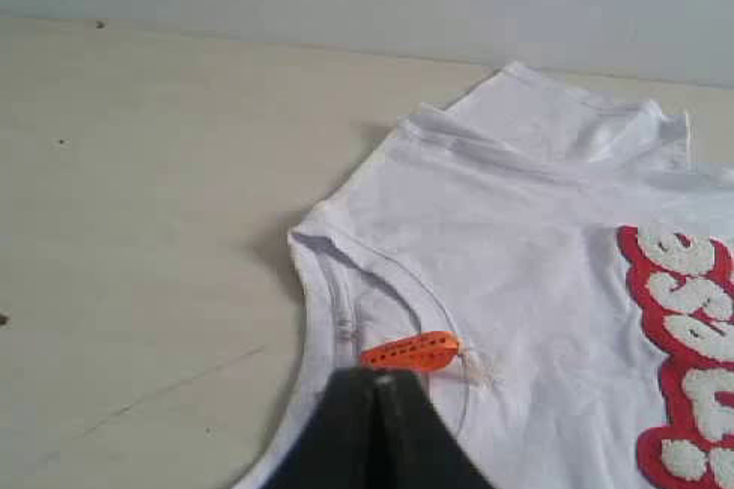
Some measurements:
### Pulling the T-shirt at column 649, row 307 toward the side edge of the photo it's closest to: right or left?
right

### If I push the T-shirt at column 649, row 307 from its left side, will it move toward the centre or away from the centre of the photo?
away from the centre

